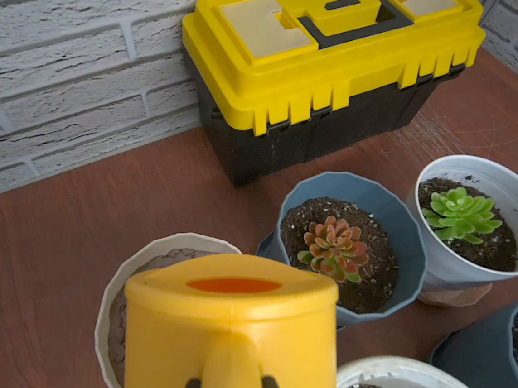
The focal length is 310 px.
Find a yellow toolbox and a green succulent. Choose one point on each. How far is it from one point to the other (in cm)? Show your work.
Yellow toolbox: pixel (319, 55), depth ≈ 32.3 cm
Green succulent: pixel (461, 216), depth ≈ 31.7 cm
Offset across the image ≈ 21.6 cm
Depth offset = 32.3 - 31.7 = 0.6 cm
Straight-line distance = √(offset across the image² + depth offset²) = √(21.6² + 0.6²) = 21.6 cm
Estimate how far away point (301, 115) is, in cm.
34.6
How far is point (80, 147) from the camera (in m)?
0.478
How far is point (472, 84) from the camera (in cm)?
59.2
